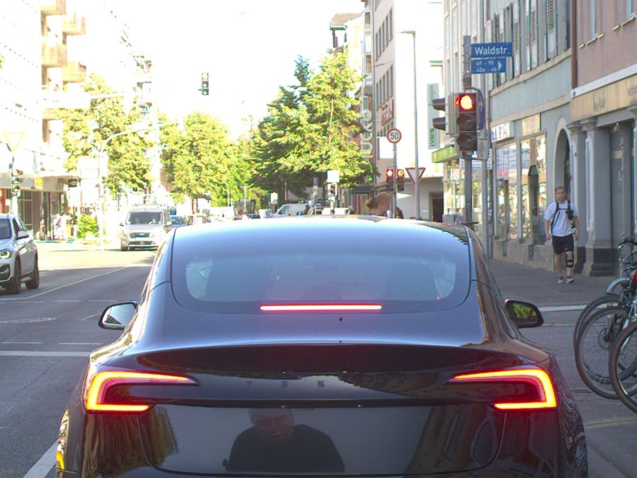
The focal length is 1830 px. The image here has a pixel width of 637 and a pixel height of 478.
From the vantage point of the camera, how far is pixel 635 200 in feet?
122

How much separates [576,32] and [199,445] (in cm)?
3707

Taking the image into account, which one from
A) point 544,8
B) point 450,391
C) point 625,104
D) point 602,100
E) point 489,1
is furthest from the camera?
point 489,1

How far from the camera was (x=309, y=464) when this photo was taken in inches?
224

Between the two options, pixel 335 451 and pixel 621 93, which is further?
pixel 621 93

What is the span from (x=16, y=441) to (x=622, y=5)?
85.4ft

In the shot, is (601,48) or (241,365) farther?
(601,48)

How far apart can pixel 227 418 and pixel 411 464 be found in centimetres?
59

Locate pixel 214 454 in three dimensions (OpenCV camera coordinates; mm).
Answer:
(-331, 679, 5823)

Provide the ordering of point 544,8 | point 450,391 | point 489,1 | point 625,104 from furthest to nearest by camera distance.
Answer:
point 489,1, point 544,8, point 625,104, point 450,391

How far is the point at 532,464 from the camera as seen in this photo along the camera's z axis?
5.86 m

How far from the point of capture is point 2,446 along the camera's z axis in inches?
461

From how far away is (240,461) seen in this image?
576 centimetres

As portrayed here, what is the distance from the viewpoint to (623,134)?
3722cm

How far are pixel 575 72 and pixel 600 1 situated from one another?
3295 millimetres

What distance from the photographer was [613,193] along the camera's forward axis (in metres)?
37.2

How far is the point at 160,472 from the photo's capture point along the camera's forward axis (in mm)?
5804

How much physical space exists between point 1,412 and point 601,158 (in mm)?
26889

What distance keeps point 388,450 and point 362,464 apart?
0.10 m

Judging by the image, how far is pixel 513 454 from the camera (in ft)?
19.3

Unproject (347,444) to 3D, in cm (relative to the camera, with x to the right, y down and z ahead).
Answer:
(9, 64, 575)

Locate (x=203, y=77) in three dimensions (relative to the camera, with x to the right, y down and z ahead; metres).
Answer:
(-4.08, -5.66, 64.49)

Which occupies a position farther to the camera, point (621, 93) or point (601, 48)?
point (601, 48)
